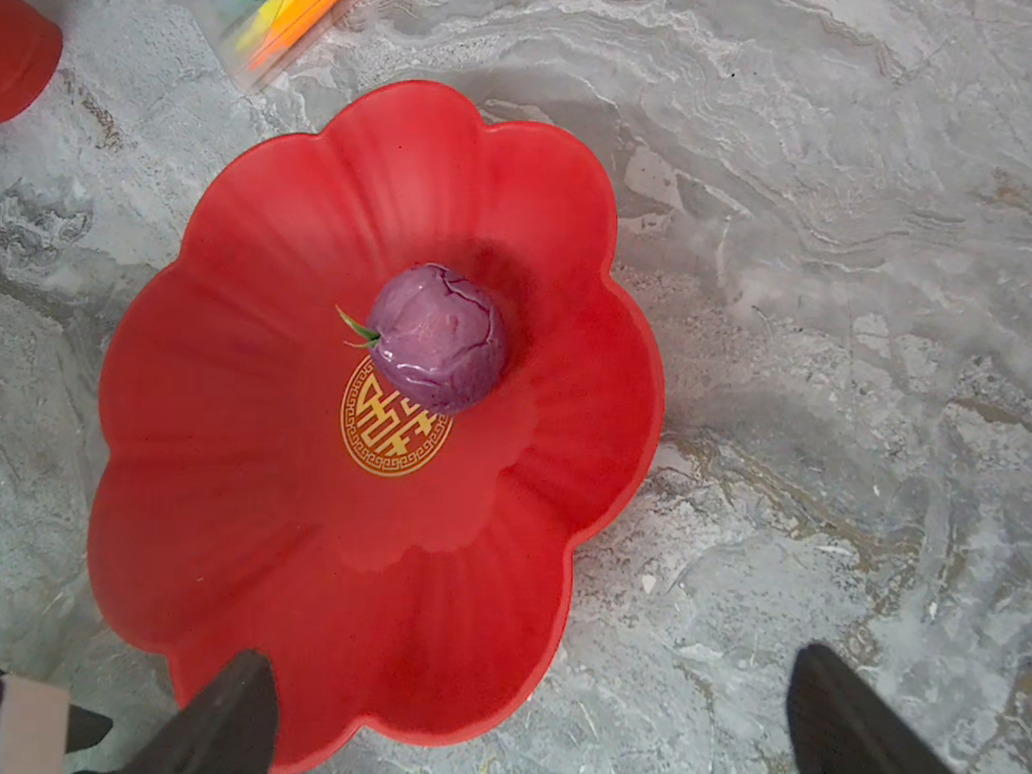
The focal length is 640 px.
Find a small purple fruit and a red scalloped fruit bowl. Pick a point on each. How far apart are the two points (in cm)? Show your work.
Small purple fruit: pixel (433, 331), depth ≈ 24.6 cm
Red scalloped fruit bowl: pixel (332, 529), depth ≈ 29.1 cm
Difference in the image plane ≈ 10.0 cm
Depth difference = 29.1 - 24.6 = 4.5 cm
Straight-line distance = √(difference in the image plane² + depth difference²) = √(10.0² + 4.5²) = 11.0 cm
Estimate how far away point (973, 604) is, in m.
0.210
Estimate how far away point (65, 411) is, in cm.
37.8
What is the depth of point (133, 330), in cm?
30.0
